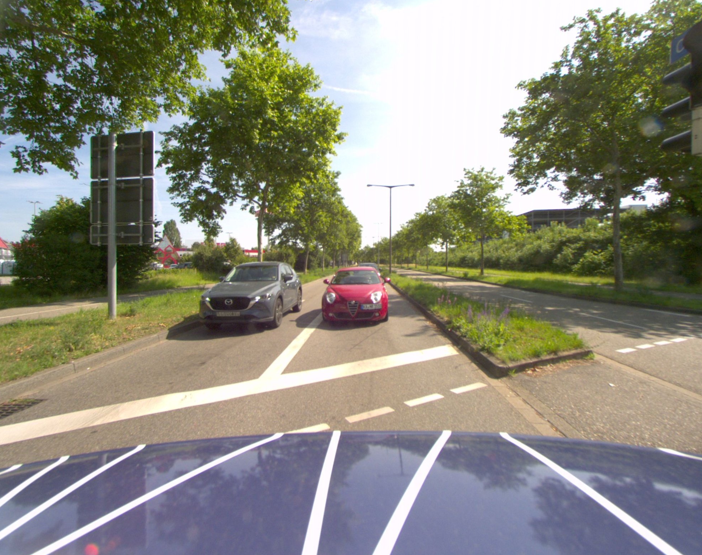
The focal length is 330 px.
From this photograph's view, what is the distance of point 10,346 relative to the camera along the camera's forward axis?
589cm

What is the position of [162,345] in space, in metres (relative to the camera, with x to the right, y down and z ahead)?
(-4.09, 1.46, 6.88)

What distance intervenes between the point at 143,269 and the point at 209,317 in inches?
586

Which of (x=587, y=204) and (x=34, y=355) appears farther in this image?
(x=587, y=204)

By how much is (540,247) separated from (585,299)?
3214 centimetres

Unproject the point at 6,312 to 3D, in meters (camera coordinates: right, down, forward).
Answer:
(-11.80, 1.19, 10.61)

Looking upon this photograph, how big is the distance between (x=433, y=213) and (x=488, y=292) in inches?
1246

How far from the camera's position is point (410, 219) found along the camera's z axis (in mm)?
63855

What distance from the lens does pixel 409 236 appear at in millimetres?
76373

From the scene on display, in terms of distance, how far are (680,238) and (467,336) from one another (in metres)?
24.4

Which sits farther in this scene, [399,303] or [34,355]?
[399,303]

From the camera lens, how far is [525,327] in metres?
7.12

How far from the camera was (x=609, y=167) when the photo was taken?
15.4 m

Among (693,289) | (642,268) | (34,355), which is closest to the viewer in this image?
(34,355)

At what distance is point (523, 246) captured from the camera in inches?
2061

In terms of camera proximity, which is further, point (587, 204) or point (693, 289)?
point (587, 204)

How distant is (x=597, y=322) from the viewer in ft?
32.0

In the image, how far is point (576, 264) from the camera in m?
37.0

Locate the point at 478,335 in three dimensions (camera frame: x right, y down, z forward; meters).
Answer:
(2.25, 1.03, 5.96)

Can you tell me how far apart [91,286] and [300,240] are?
75.9 feet

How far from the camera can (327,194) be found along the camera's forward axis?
31983 millimetres

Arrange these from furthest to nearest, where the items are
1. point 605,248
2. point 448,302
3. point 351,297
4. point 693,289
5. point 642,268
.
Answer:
1. point 605,248
2. point 642,268
3. point 693,289
4. point 448,302
5. point 351,297

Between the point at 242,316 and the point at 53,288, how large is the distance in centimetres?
1268
